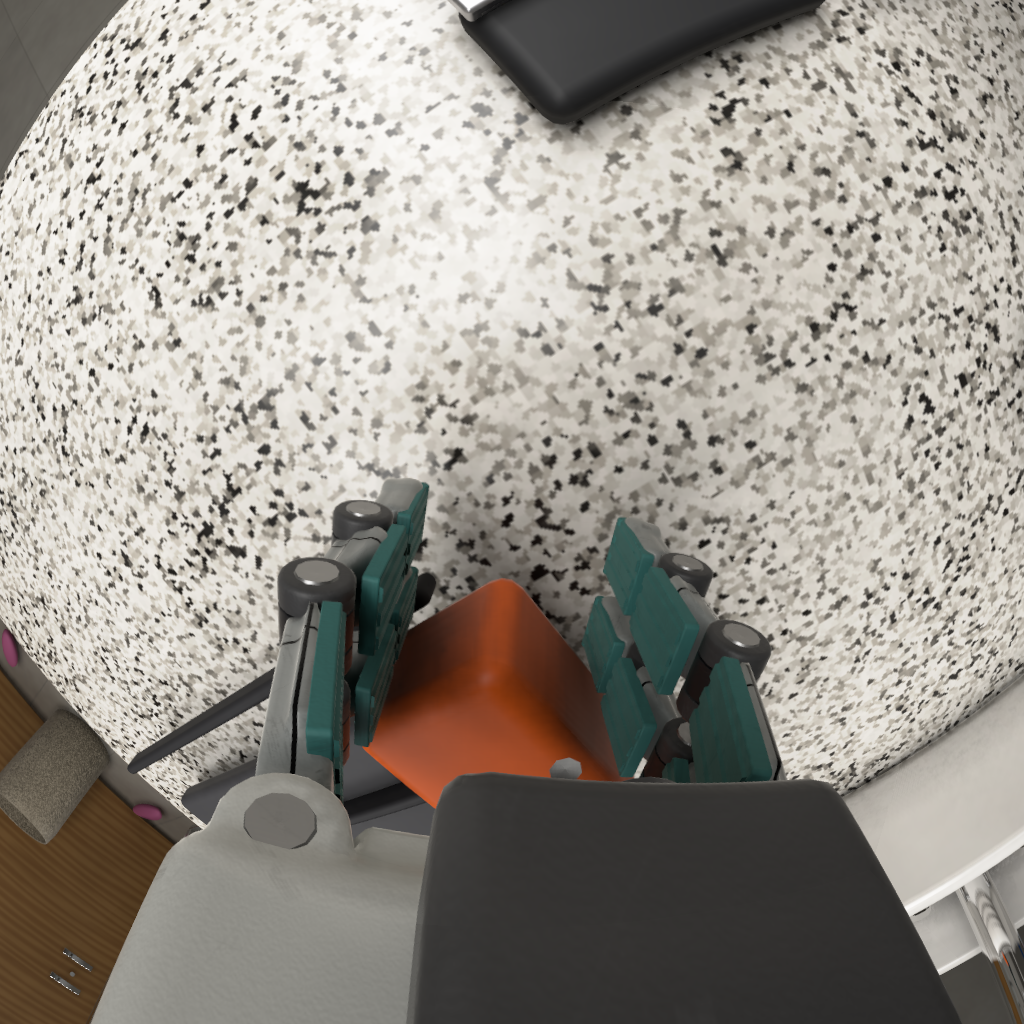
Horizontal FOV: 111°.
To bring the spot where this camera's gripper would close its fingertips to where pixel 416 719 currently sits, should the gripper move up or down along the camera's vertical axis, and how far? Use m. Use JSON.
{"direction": "down", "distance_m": 0.027}

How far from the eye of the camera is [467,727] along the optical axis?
122mm

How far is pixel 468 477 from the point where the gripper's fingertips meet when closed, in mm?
65

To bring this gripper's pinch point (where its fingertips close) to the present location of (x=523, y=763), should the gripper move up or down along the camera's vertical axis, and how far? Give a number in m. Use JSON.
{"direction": "down", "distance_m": 0.040}

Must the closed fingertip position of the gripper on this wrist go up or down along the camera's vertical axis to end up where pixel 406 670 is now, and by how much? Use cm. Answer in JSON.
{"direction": "down", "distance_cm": 1.9}

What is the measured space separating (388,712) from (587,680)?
0.064 meters

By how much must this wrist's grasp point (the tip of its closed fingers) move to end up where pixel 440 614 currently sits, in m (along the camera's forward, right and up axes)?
(0.010, -0.022, -0.006)

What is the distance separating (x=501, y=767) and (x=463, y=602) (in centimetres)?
5.0

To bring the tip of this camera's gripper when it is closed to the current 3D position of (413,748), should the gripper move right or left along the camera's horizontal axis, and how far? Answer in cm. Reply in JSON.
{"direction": "left", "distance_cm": 2.6}

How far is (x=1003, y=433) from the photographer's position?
170 mm

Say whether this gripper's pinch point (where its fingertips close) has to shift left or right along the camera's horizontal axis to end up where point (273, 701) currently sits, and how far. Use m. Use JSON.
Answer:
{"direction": "left", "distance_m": 0.034}

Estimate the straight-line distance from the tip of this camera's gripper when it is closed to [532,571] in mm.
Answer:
64

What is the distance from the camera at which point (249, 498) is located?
0.209 metres

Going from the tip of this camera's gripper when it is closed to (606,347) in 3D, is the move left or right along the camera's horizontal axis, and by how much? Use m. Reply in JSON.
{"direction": "right", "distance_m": 0.033}

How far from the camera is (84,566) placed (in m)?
0.234

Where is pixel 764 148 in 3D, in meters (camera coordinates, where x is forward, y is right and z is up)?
(0.142, 0.090, 0.129)

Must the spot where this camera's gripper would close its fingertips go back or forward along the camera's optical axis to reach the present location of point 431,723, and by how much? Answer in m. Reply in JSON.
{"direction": "back", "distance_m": 0.025}

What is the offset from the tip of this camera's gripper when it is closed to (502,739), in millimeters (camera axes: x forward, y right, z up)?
(-25, -2, -32)

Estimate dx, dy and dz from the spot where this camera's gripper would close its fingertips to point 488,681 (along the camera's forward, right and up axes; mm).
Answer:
(-30, -5, -14)

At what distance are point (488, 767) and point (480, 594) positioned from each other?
4.9cm
